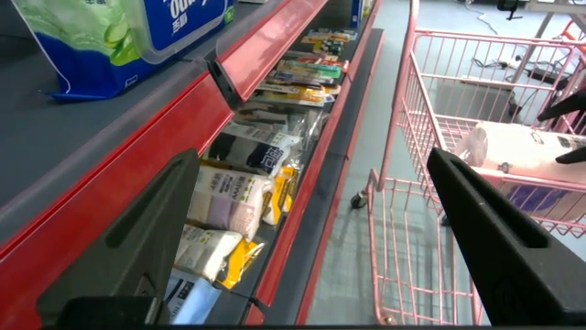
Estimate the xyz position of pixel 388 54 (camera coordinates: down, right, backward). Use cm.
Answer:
(-85.4, 70.4, -222.0)

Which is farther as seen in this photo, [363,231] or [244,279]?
[363,231]

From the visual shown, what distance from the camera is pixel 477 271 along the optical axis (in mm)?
96

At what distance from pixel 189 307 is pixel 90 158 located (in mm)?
393

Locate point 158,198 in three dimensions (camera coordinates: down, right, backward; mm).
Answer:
(8, -41, -93)

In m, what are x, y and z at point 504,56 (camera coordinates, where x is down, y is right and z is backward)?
(-0.879, 1.616, -2.305)

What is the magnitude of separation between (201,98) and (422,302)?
1043 millimetres

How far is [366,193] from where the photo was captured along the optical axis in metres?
1.267

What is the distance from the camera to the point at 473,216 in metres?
0.098

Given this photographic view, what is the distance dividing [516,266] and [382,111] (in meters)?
1.748

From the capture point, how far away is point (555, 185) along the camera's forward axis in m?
0.408

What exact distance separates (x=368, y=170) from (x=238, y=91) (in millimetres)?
1239

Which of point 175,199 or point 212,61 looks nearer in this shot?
point 175,199

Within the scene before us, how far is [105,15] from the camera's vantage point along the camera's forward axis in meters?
0.163

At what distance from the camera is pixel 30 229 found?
0.123 m

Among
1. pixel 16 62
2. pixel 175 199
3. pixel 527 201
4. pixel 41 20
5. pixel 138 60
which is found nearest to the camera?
pixel 175 199

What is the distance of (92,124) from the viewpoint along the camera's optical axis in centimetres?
16.9

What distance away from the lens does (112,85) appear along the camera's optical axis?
187 millimetres

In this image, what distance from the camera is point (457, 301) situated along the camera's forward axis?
991 millimetres

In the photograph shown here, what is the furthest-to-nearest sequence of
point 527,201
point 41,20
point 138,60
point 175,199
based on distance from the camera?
1. point 527,201
2. point 138,60
3. point 41,20
4. point 175,199

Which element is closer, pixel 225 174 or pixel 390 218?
pixel 225 174

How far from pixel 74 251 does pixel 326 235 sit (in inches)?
38.50

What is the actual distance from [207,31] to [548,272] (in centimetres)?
26.2
